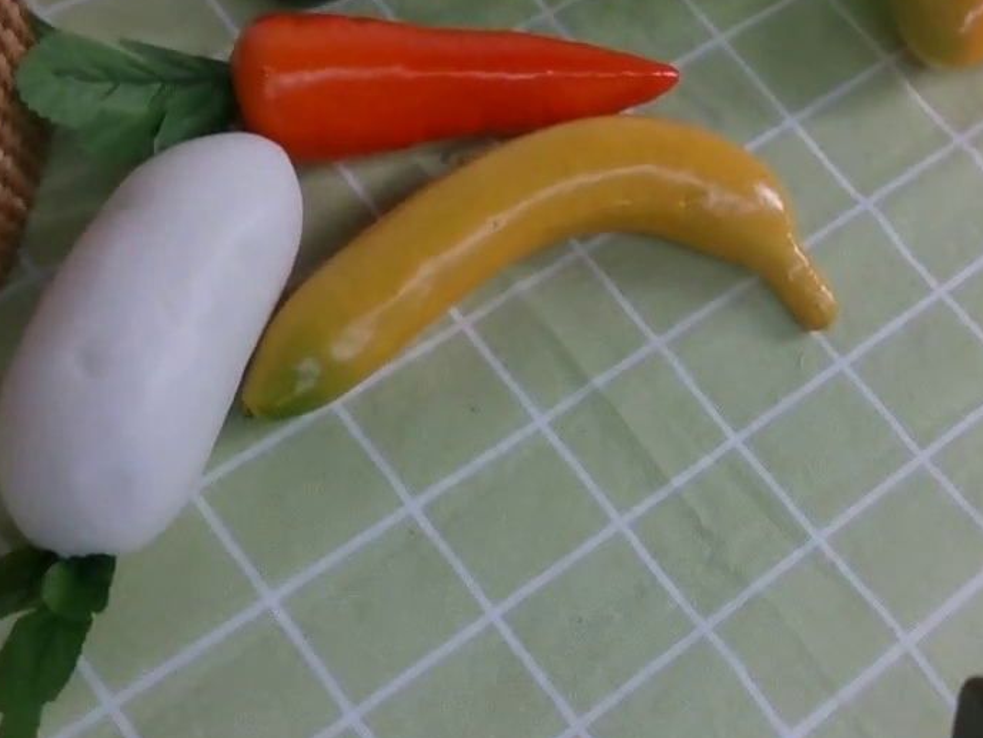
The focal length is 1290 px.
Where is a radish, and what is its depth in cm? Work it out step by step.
Position in the image: (160, 300)
Opposite edges: (2, 390), (187, 502)
Apparent size = √((187 − 2)² + (502 − 390)²) = 216 px
Physical size ≈ 5.1 cm
Distance from the camera = focal length × physical size / apparent size = 1290 × 5.1 / 216 = 30.5 cm
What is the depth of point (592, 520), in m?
0.387
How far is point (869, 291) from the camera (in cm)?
44.1
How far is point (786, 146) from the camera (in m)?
0.452
